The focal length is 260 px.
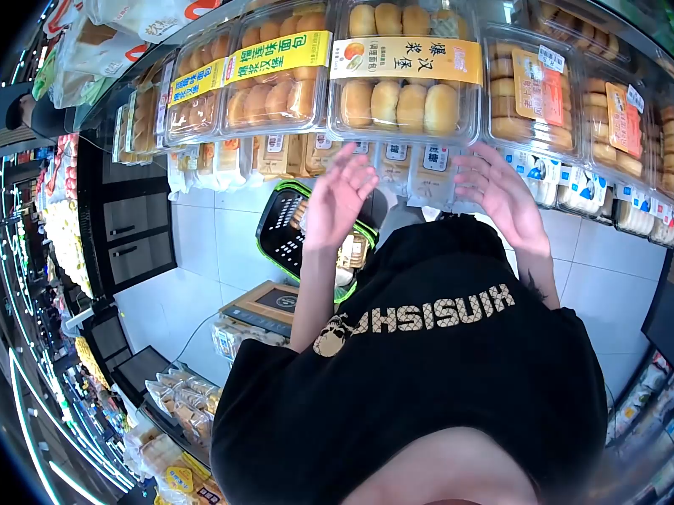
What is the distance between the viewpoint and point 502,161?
0.240 metres

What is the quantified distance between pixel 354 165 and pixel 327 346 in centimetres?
23.4

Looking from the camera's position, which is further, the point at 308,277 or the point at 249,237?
the point at 249,237

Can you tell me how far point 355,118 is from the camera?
0.882ft

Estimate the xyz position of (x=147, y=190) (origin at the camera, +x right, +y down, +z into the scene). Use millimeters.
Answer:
(-1620, -516, 1721)

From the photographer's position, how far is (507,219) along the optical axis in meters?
0.262

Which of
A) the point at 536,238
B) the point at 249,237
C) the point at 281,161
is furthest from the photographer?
the point at 249,237

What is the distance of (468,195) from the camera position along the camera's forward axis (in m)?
0.279

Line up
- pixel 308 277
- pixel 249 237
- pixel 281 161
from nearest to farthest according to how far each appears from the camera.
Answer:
pixel 308 277
pixel 281 161
pixel 249 237

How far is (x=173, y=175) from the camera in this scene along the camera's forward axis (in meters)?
0.848

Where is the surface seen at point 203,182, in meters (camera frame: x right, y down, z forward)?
(-0.530, -0.272, 0.903)

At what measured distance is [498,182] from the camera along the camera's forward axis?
0.213 m

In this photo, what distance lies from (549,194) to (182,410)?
4.609 feet

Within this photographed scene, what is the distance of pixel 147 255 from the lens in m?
1.990

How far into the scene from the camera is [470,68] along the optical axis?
19.3 centimetres

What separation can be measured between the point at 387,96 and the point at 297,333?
35.7cm

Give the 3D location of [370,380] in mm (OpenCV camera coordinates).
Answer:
(29, 120, 220)

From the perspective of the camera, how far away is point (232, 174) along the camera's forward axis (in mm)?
721

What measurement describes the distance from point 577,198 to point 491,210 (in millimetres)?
435

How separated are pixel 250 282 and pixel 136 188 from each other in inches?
51.00

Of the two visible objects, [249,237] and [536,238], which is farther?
[249,237]

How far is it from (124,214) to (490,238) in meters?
2.353

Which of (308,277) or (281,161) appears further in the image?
(281,161)
